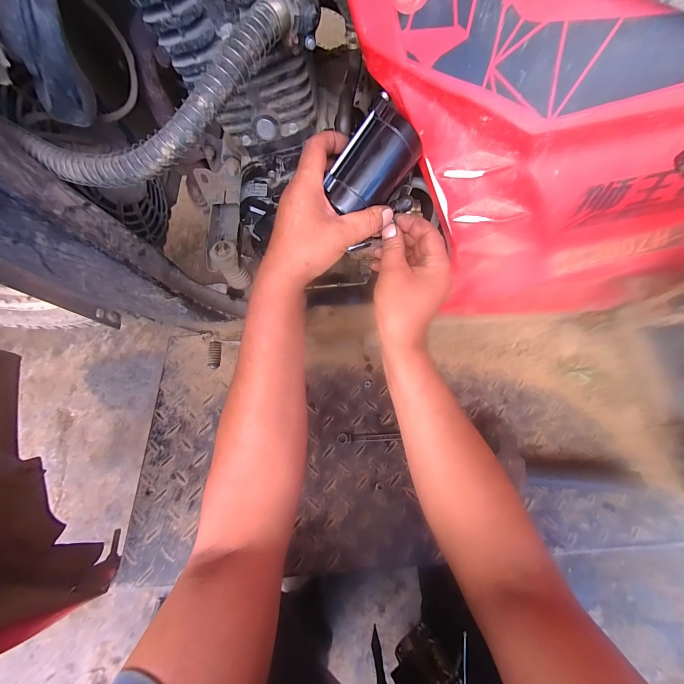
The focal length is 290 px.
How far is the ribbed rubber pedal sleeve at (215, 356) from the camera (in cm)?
39.7
